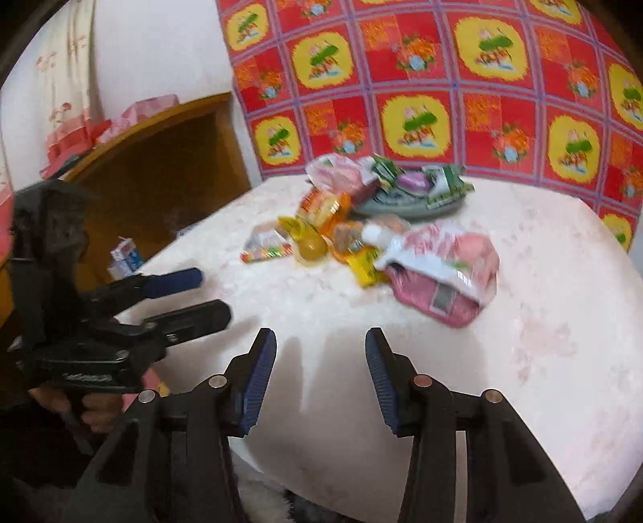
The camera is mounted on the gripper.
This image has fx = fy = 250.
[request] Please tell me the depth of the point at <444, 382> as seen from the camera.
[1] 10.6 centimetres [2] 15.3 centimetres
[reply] [1]
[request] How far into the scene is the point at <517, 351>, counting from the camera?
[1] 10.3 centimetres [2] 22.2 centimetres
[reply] [1]
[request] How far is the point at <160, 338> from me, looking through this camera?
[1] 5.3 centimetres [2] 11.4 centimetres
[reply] [2]
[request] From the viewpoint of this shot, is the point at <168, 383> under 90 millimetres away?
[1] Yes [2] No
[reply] [2]
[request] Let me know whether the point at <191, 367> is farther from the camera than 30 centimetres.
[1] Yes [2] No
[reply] [2]
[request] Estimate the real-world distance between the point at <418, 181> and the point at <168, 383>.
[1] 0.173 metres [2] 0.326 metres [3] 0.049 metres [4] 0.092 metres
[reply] [2]
